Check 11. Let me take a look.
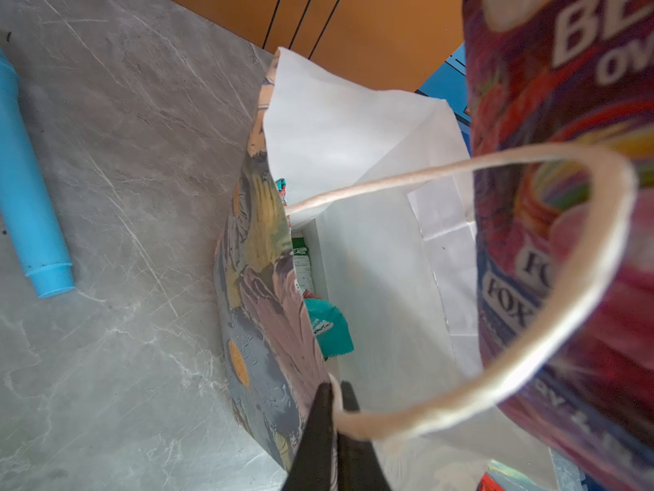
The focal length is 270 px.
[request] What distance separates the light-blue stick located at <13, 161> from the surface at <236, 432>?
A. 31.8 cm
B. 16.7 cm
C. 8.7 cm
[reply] A
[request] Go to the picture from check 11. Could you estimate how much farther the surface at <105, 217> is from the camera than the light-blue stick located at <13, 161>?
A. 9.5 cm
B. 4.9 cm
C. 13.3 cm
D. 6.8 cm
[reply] B
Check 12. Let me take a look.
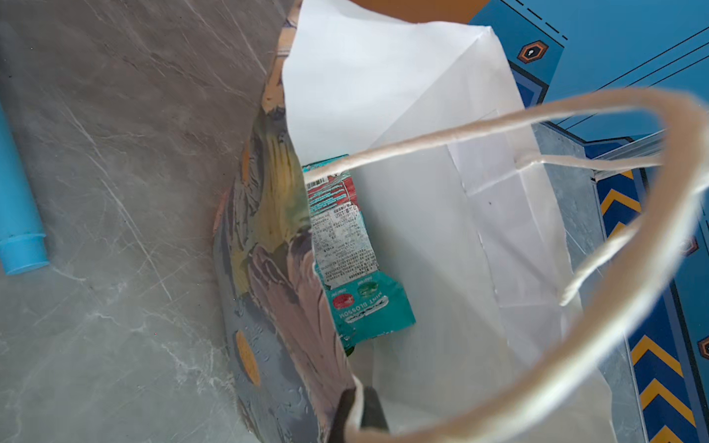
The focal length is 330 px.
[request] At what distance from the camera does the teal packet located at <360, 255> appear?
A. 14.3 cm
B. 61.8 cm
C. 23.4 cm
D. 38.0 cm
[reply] C
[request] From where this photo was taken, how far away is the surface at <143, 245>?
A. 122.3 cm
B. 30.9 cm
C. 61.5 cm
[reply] B
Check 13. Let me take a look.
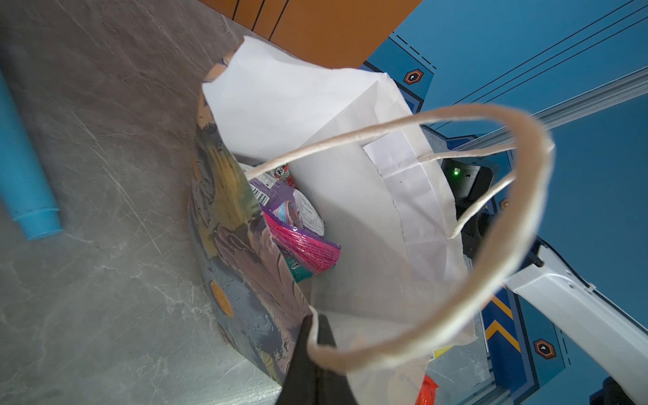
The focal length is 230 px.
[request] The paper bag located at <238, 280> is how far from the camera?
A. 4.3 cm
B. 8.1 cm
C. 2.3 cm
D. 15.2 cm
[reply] D
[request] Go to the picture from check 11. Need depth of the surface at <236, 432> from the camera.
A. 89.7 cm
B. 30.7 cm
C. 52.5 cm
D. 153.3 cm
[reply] B
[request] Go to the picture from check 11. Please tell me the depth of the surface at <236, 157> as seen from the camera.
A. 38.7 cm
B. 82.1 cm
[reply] A
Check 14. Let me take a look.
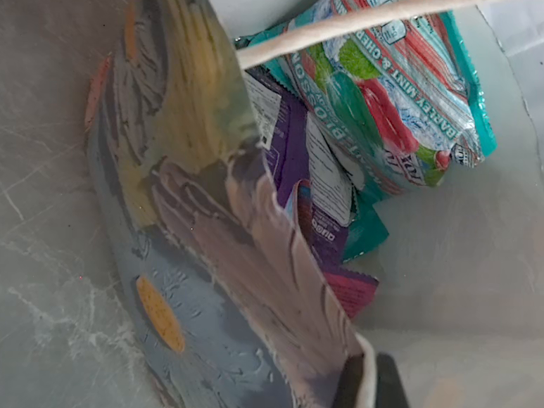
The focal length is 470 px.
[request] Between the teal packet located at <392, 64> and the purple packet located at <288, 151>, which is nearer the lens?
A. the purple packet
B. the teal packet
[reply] B
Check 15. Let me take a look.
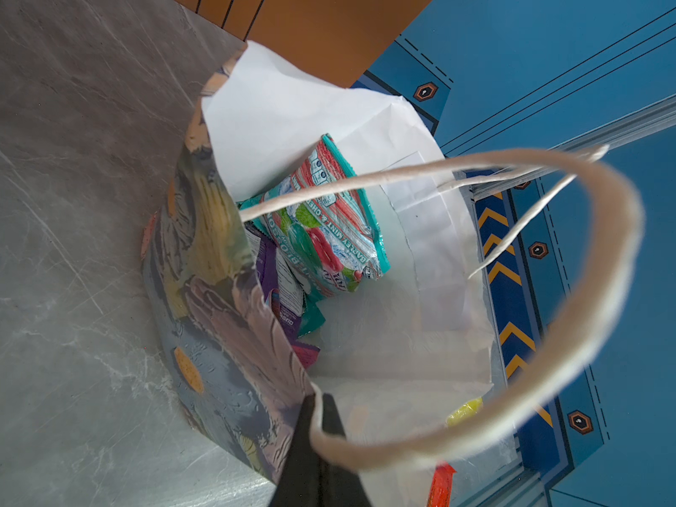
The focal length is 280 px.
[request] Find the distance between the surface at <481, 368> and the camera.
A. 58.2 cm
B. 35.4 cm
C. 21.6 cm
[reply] C
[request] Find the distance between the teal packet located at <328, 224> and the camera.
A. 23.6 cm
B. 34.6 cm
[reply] A
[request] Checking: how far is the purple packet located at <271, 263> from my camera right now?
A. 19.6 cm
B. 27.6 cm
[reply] B
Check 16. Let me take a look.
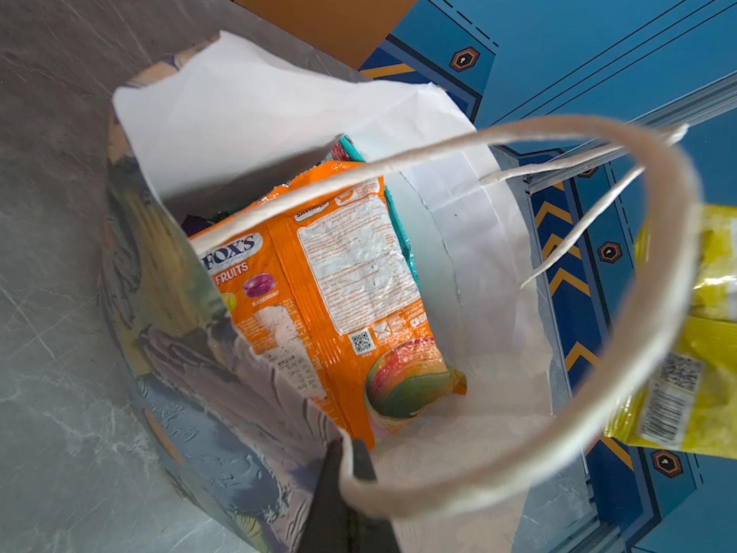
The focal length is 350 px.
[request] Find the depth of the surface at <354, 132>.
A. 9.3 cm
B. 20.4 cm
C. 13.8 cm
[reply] B
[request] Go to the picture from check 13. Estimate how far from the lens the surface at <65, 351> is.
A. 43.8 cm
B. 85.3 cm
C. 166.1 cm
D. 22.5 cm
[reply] D
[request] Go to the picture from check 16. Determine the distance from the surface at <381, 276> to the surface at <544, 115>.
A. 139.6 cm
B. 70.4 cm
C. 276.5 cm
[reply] B
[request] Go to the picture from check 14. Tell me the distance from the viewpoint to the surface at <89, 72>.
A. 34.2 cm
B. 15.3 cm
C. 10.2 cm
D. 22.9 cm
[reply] A
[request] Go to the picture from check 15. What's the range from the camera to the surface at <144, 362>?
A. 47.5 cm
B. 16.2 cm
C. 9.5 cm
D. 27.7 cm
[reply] D
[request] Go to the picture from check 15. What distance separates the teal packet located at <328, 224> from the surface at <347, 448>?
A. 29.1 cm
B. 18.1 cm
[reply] B
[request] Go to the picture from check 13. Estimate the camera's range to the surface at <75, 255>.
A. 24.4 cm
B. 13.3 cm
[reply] A
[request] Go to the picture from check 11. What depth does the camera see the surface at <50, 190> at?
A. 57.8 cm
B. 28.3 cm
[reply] B
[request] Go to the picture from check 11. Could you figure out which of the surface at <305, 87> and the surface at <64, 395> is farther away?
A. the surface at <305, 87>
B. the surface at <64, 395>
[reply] B
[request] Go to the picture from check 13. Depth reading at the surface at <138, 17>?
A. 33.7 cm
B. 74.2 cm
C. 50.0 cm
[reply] A
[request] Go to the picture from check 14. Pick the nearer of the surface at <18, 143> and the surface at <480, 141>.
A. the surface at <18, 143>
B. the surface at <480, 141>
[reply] B
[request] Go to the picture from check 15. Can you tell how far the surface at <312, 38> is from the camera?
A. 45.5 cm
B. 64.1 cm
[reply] A
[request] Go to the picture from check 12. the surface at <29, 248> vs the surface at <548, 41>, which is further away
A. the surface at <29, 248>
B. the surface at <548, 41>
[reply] B
